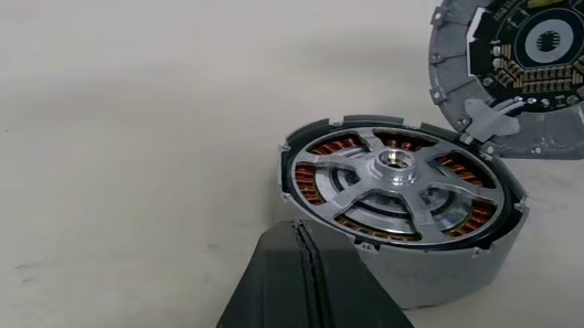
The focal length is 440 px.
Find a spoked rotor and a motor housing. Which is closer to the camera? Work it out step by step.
Spoked rotor: pixel (393, 180), depth ≈ 15.4 cm
Motor housing: pixel (410, 252), depth ≈ 13.0 cm
Compare the depths: 13.0 < 15.4
Answer: motor housing
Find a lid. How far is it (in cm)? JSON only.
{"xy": [531, 48], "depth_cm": 15.0}
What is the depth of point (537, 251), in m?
0.162
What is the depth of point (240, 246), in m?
0.159
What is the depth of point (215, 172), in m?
0.195
